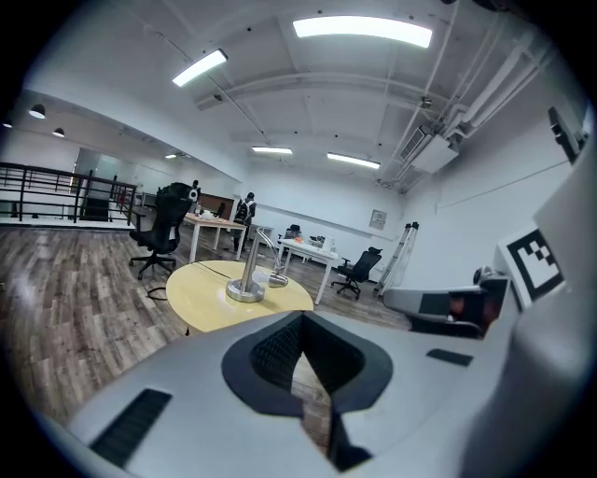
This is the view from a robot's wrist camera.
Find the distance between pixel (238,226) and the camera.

2.52 m

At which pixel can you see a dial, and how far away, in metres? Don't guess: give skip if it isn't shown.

skip

